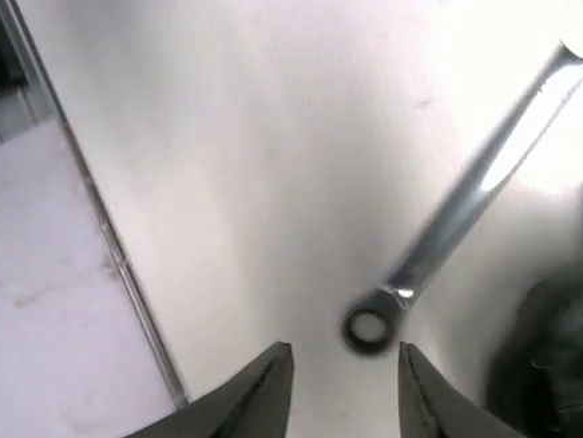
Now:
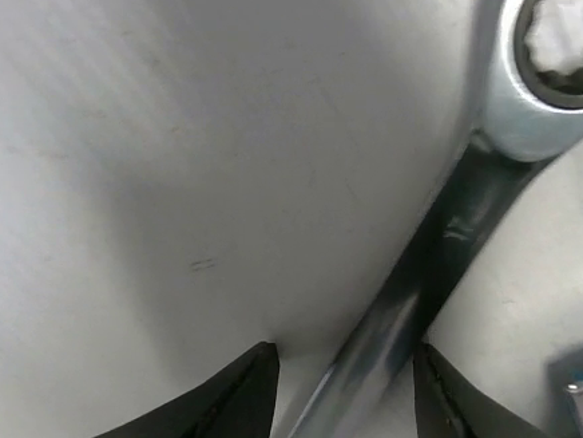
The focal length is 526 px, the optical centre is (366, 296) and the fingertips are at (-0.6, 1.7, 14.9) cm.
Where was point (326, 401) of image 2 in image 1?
[460, 192]
